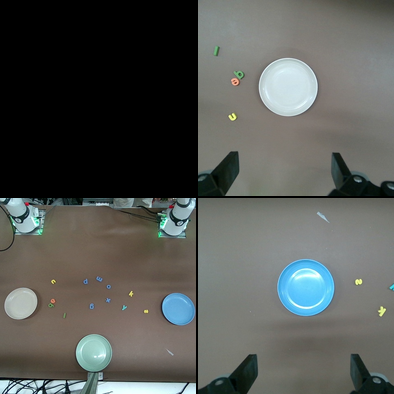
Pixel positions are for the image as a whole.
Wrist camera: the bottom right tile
Up/down (gripper camera) from the tool axis to the blue plate at pixel column 305, row 287 - up
